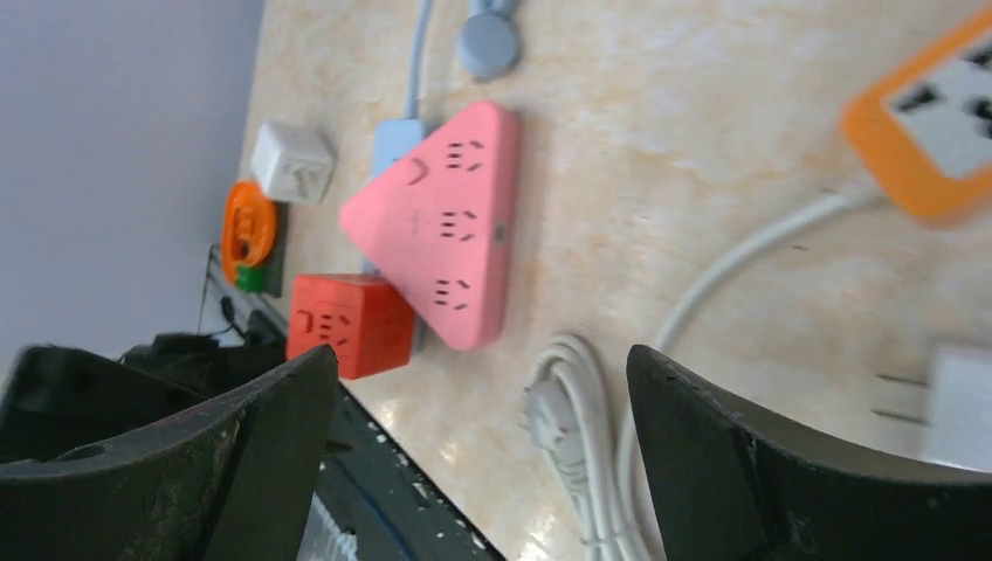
If the camera had to dodge the white plug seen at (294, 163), which way should it dodge, right or left?
Answer: right
Towing the red cube socket and the white plug away from the lens together, is the white plug the trailing one?
Answer: no
Applying a synthetic depth-of-field filter focused right near the lens, which would lose less detail, the white plug or the red cube socket?
Answer: the red cube socket
Suppose the image is mirrored so that its left and right trade places. Is the white plug then on the right or left side?
Answer: right
